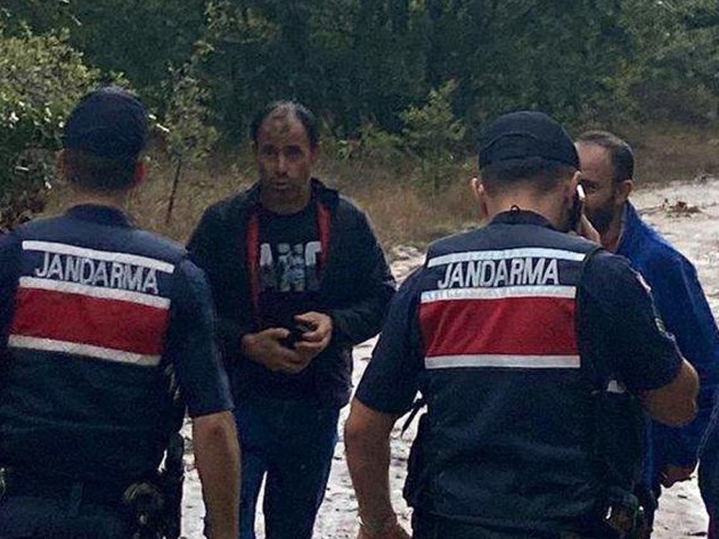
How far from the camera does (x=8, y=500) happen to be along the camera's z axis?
12.0 ft

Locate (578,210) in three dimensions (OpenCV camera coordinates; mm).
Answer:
(500, -136, 3912)

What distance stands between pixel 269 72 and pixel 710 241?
34.0 ft

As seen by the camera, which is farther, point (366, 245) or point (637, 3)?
point (637, 3)

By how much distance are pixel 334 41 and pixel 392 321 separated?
2571 centimetres

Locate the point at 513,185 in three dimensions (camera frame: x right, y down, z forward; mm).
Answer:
(332, -183, 3690)

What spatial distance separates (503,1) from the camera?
29.7 meters

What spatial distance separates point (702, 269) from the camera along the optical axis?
1865cm

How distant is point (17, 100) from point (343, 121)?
66.1 feet

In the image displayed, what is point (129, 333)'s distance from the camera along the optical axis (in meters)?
3.69

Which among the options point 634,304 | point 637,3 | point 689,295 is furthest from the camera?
point 637,3

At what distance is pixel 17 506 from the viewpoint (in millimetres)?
3646

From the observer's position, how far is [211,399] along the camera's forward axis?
3785 mm

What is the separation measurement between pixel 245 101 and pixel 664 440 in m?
24.7

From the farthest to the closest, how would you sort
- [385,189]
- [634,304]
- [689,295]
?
[385,189] → [689,295] → [634,304]

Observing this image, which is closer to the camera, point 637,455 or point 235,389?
point 637,455

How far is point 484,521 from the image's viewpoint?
3.49 m

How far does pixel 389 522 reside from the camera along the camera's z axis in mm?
3888

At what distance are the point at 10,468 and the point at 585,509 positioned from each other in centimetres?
124

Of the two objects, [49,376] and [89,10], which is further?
[89,10]

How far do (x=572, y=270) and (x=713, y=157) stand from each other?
3334cm

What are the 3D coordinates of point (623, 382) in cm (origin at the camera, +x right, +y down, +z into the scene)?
(55, 23, 355)

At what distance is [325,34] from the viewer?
29050 millimetres
